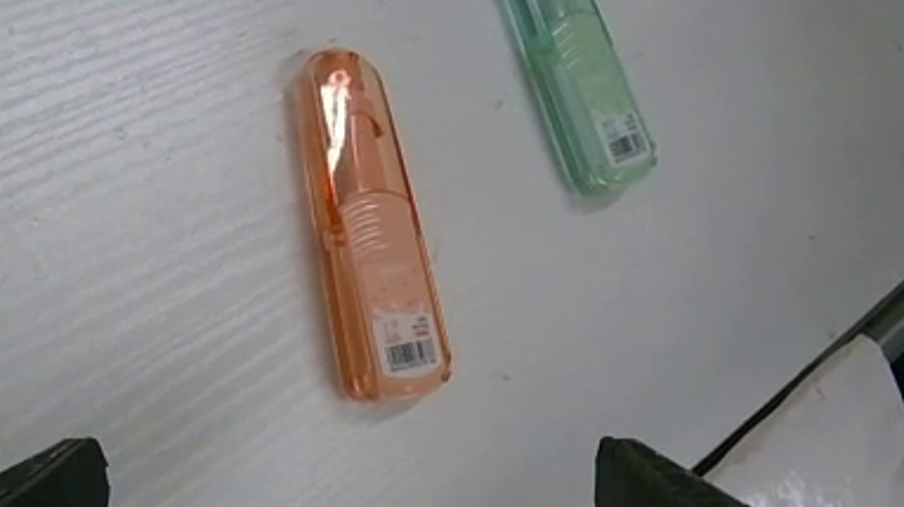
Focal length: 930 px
If a cloth is pulled across the picture starting from the left edge, which gets covered first: the green stick at pixel 567,43 or the orange stick at pixel 374,229?
Answer: the orange stick
If this photo were mirrored horizontally, which would appear on the right, the green stick at pixel 567,43 or the orange stick at pixel 374,229?
Answer: the orange stick
If fog creeps into the image from the top edge, which of the orange stick at pixel 374,229 or the green stick at pixel 567,43 is swallowed first?
Answer: the green stick
